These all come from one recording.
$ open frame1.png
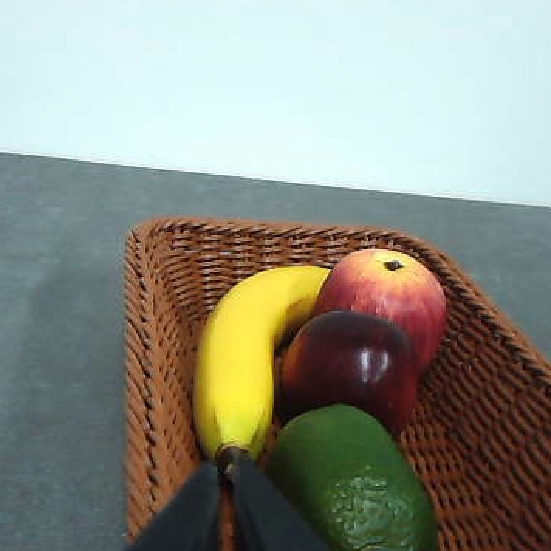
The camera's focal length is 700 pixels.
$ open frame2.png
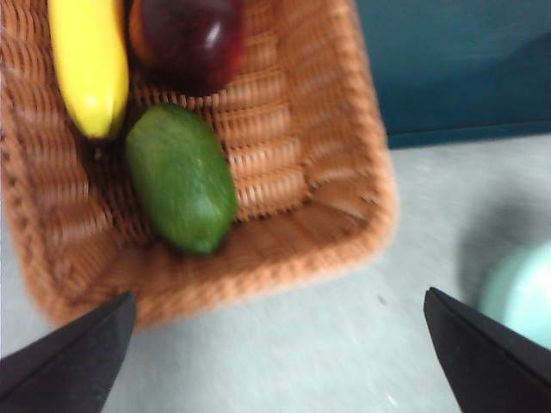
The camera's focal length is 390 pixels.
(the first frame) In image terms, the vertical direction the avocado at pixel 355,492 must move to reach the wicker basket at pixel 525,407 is up.
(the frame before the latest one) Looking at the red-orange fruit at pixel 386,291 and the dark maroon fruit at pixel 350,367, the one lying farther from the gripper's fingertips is the red-orange fruit.
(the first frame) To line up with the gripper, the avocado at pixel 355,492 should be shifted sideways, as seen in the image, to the left.
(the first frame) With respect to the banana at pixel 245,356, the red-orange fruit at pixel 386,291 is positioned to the right in the frame.
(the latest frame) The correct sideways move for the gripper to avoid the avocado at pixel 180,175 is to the right.
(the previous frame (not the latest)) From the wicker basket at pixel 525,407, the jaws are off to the left as seen in the photo.
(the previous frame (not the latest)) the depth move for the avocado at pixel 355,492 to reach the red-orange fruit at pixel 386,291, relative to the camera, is farther
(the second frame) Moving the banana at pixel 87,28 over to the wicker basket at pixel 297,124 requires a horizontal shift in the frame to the right.
